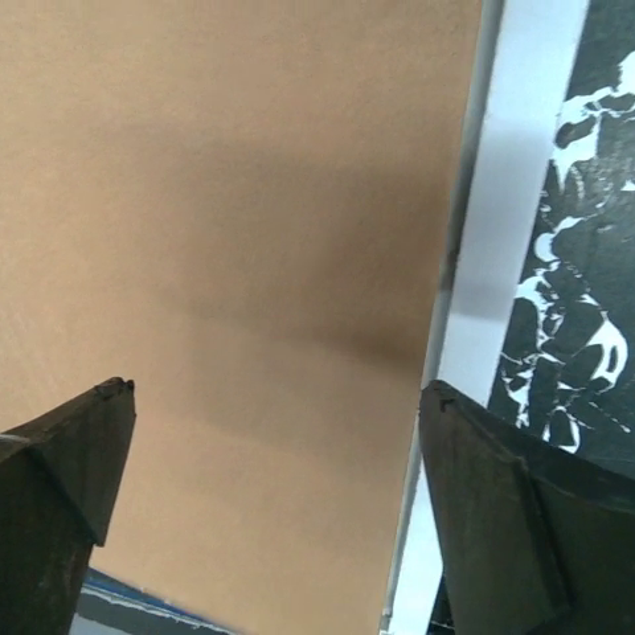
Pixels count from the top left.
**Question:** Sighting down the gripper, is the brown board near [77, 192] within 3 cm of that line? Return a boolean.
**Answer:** false

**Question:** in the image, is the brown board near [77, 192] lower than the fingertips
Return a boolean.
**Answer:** false

